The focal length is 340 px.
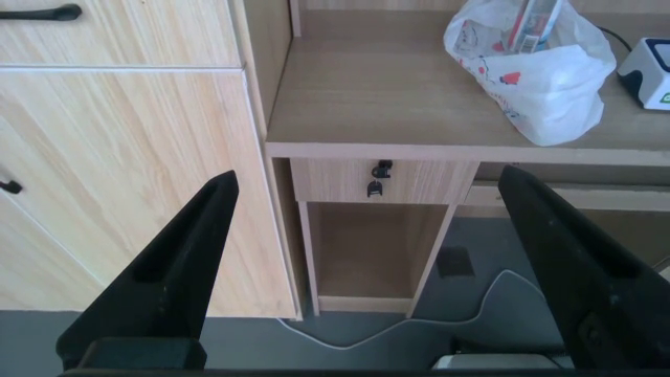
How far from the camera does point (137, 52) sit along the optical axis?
15.38 inches

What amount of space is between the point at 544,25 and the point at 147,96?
594 millimetres

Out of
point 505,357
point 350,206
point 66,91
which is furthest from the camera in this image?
point 350,206

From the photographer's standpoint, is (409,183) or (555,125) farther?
(409,183)

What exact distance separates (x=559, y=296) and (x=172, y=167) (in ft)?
1.770

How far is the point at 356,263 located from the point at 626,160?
67.7 cm

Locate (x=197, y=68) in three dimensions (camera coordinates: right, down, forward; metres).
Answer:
(-0.162, -0.154, 0.404)

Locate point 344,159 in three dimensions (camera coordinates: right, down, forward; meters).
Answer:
(0.017, -0.057, 0.516)

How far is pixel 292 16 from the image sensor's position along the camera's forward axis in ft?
2.142

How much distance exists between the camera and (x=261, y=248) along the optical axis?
69.4 cm

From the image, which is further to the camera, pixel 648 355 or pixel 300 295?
pixel 300 295

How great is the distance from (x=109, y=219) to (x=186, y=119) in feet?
1.046

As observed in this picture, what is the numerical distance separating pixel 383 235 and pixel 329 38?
0.604 meters

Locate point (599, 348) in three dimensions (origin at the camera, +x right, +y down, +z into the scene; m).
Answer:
(0.061, 0.034, 0.078)

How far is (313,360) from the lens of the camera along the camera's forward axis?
3.201ft

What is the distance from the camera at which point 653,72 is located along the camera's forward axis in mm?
522

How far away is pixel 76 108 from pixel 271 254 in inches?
16.22

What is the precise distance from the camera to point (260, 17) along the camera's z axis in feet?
1.403

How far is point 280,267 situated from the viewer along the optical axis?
748 mm

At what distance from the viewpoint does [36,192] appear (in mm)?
584

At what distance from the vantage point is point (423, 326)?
3.340 feet

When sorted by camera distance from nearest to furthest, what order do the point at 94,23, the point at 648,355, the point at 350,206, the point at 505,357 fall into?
1. the point at 648,355
2. the point at 94,23
3. the point at 505,357
4. the point at 350,206
